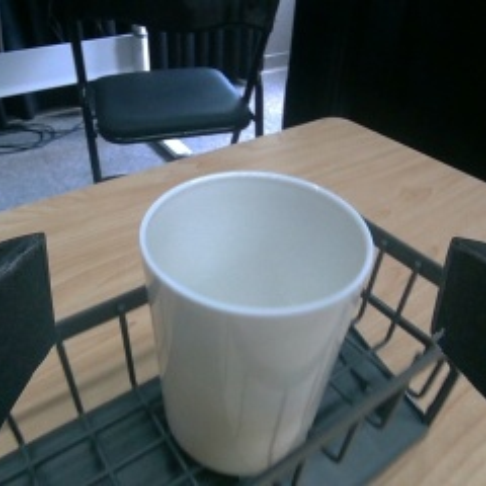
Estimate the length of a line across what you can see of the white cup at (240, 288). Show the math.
Real size ≈ 11.4 cm
Opposite edges: (178, 444), (286, 175)
Size in the image = sqrt((286 - 178)^2 + (444 - 175)^2) = 290 px
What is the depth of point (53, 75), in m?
1.653
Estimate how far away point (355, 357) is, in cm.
24.3
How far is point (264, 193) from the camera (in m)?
0.167
